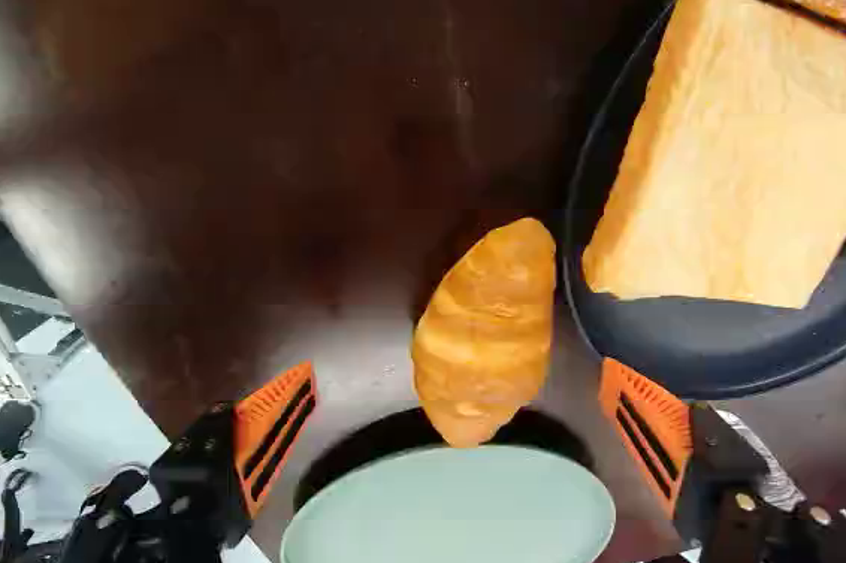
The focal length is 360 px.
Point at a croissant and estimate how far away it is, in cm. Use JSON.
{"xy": [489, 332], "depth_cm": 15.8}
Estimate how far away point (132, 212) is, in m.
0.15
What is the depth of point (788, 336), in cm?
22.1
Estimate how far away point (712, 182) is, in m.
0.13
